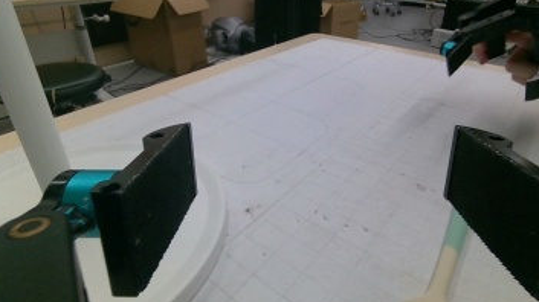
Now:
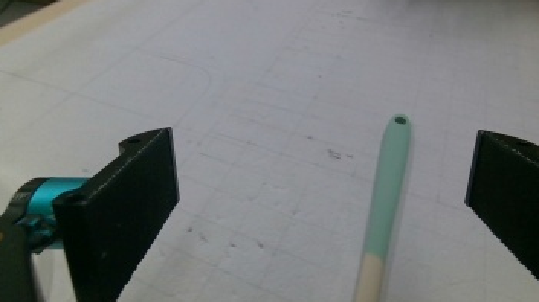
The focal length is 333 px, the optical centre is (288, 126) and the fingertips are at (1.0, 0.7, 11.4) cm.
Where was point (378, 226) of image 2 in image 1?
[454, 233]
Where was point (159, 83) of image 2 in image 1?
[290, 124]
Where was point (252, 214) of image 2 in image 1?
[360, 211]
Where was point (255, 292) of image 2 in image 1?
[362, 253]
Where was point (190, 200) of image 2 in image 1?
[315, 195]
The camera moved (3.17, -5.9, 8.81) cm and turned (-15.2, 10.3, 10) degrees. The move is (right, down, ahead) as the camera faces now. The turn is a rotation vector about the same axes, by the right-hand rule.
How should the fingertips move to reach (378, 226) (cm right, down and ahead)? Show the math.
Same point in image 1: (454, 233)
Lens distortion: small
Corrected for the turn = (454, 233) rotated by (15.2, -10.3, -10) degrees = (387, 115)
Shift in y = 115 - 226 = -111 px
Pixels from centre = 115 - 126 = -11 px
Depth = (focal length * move down - pixels from centre * move ahead) / shift = (333 * (-5.9) - (-11) * 8.81) / (-111) = (-1964.7 - (-96.91)) / (-111) = -1867.79 / (-111) = 16.8 cm
Right of the camera = (x - centre x) * depth / focal length = (378 - 288) * 16.8 / 333 = 4.5 cm
Down from the camera = (y - centre y) * depth / focal length = (226 - 126) * 16.8 / 333 = 5.0 cm
From the fingertips = (right, down, depth) - fingertips = (4.5, 5.0, 16.8) - (1.0, 0.7, 11.4) = (3.5, 4.3, 5.4) cm
Between the fingers? no
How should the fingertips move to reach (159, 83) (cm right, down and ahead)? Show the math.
Same point in image 1: (290, 124)
Lens distortion: small
Corrected for the turn = (290, 124) rotated by (15.2, -10.3, -10) degrees = (220, 38)
Shift in x = 220 - 159 = 61 px
Pixels from centre = 220 - 288 = -68 px
Depth = (focal length * move right - pixels from centre * move ahead) / shift = (333 * 3.17 - (-68) * 8.81) / 61 = (1055.61 - (-599.08)) / 61 = 1654.69 / 61 = 27.1 cm
Right of the camera = (x - centre x) * depth / focal length = (159 - 288) * 27.1 / 333 = -10.5 cm
Down from the camera = (y - centre y) * depth / focal length = (83 - 126) * 27.1 / 333 = -3.5 cm
From the fingertips = (right, down, depth) - fingertips = (-10.5, -3.5, 27.1) - (1.0, 0.7, 11.4) = (-11.5, -4.2, 15.7) cm
Between the fingers? no
